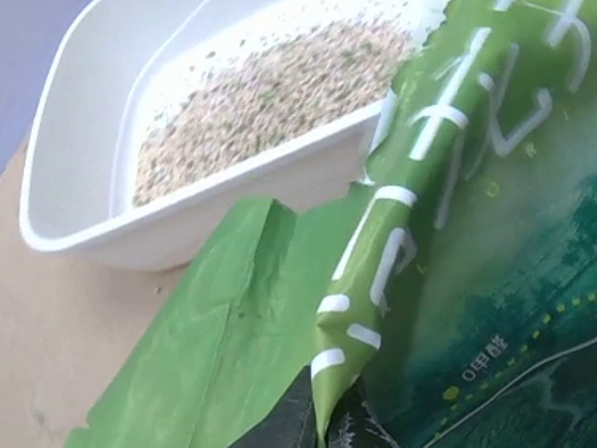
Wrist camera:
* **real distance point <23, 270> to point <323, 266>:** 45 centimeters
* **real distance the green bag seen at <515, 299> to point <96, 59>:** 48 centimeters
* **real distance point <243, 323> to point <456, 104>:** 8 centimeters
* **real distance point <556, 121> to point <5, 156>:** 66 centimeters
